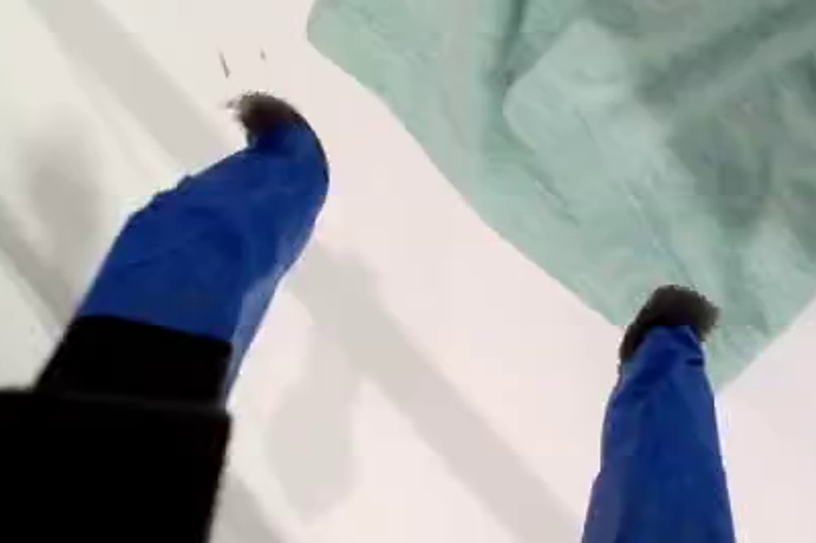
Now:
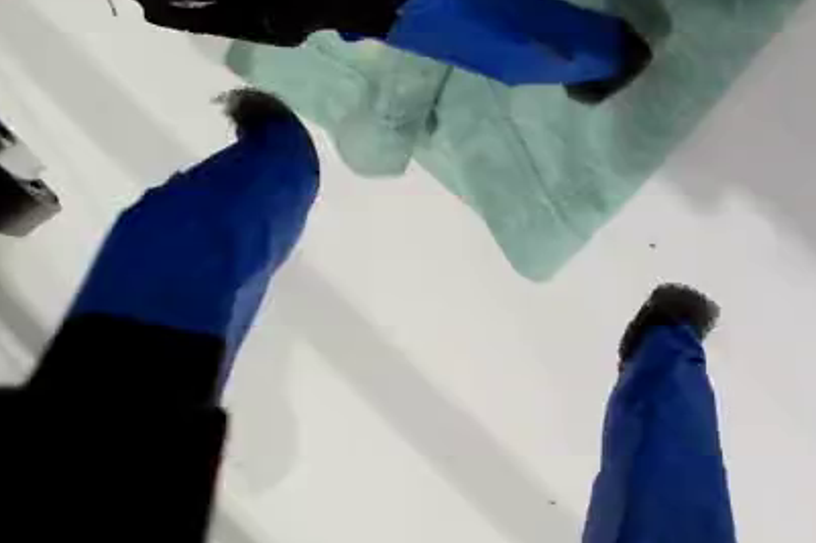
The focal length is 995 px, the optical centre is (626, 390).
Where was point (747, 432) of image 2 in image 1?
[792, 501]
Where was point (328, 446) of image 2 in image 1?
[383, 482]
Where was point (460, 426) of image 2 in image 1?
[514, 473]
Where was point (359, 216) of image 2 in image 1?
[437, 274]
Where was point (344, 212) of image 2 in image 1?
[424, 270]
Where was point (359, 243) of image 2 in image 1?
[435, 298]
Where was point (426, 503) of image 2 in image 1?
out of view
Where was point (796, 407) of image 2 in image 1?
out of view
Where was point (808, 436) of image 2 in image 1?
out of view
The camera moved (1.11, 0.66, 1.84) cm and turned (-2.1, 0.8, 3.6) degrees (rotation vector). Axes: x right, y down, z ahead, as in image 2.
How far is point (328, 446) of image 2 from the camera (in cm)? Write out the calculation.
Match in image 1: (383, 482)
Lens distortion: small
Corrected for the turn = (383, 482) rotated by (2.1, -0.8, -3.6) degrees = (374, 461)
Parallax in x = 374 - 328 = 46 px
Pixels from centre = 374 - 626 = -252 px
Depth = (focal length × move right - pixels from centre × move ahead) / parallax = (995 × 1.11 - (-252) × 1.84) / 46 = (1104.45 - (-463.68)) / 46 = 1568.13 / 46 = 34.1 cm
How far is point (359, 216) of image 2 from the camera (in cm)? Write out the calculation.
Match in image 1: (437, 274)
Lens distortion: small
Corrected for the turn = (437, 274) rotated by (2.1, -0.8, -3.6) degrees = (414, 249)
Parallax in x = 414 - 359 = 55 px
Pixels from centre = 414 - 626 = -212 px
Depth = (focal length × move right - pixels from centre × move ahead) / parallax = (995 × 1.11 - (-212) × 1.84) / 55 = (1104.45 - (-390.08)) / 55 = 1494.53 / 55 = 27.2 cm
